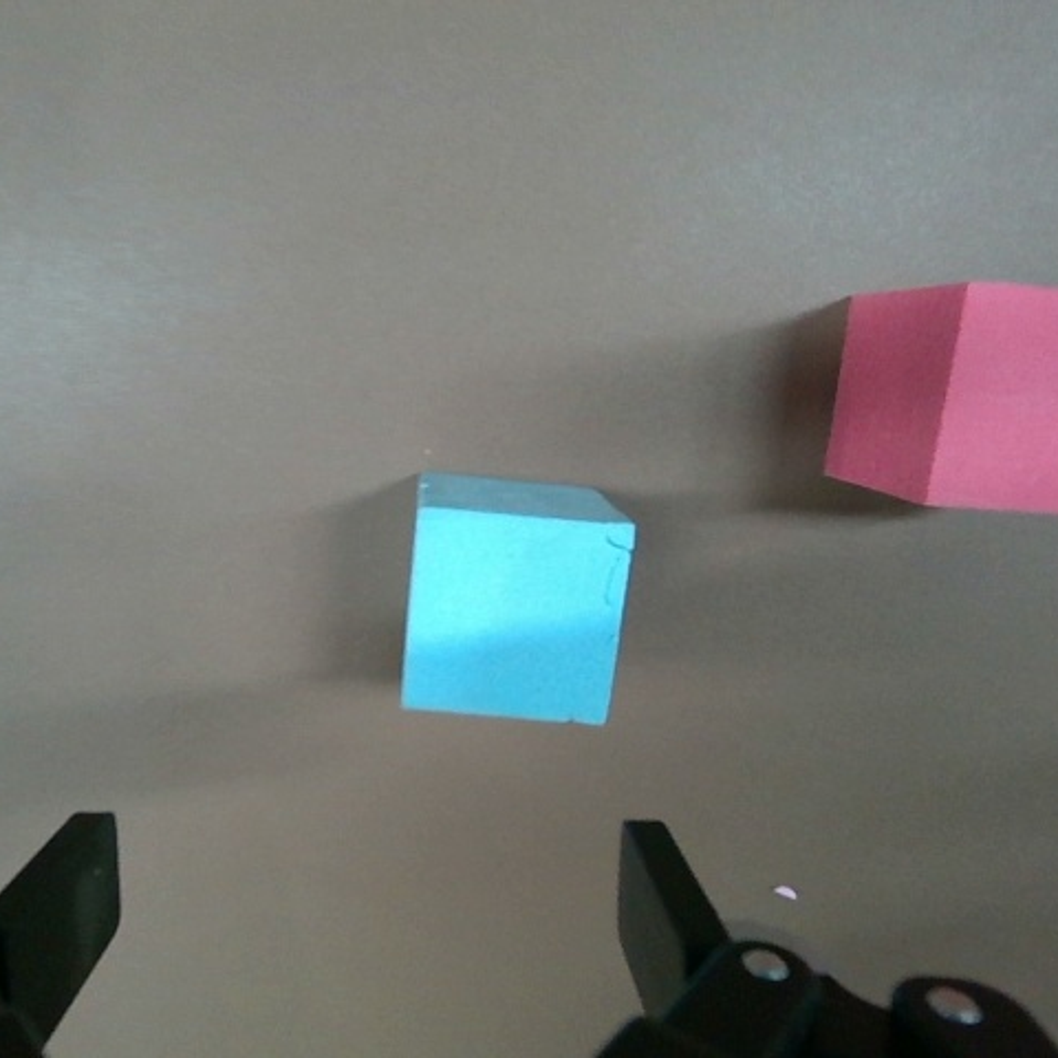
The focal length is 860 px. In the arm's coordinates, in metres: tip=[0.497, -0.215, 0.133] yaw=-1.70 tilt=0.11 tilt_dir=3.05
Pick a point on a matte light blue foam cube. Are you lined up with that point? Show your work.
Matte light blue foam cube: pixel (521, 563)
Where the gripper would land: (392, 637)
Error right in the image: about 0.038 m
Error up in the image: about 0.040 m
Image right, in the arm's axes = (cos(yaw), sin(yaw)) = (cos(-1.70), sin(-1.70)) = (-0.129, -0.992)
Image up, in the arm's axes = (-sin(yaw), cos(yaw)) = (0.992, -0.129)
Move = error right * image right + error up * image up = 0.038 * (-0.129, -0.992) + 0.040 * (0.992, -0.129) = (0.035, -0.043) m
New position = tip + move = (0.497, -0.215) + (0.035, -0.043) = (0.532, -0.258) m
Distance to move = sqrt(0.035^2 + (-0.043)^2) = 0.055 m
Lined up (within 0.02 m)? 0.055 >= 0.02, so no
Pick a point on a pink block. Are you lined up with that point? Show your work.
Pink block: pixel (977, 386)
Where the gripper would land: (392, 637)
Error right in the image: about 0.160 m
Error up in the image: about 0.086 m
Image right, in the arm's axes = (cos(yaw), sin(yaw)) = (cos(-1.70), sin(-1.70)) = (-0.129, -0.992)
Image up, in the arm's axes = (-sin(yaw), cos(yaw)) = (0.992, -0.129)
Move = error right * image right + error up * image up = 0.160 * (-0.129, -0.992) + 0.086 * (0.992, -0.129) = (0.065, -0.170) m
New position = tip + move = (0.497, -0.215) + (0.065, -0.170) = (0.562, -0.385) m
Distance to move = sqrt(0.065^2 + (-0.170)^2) = 0.182 m
Lined up (within 0.02 m)? 0.182 >= 0.02, so no
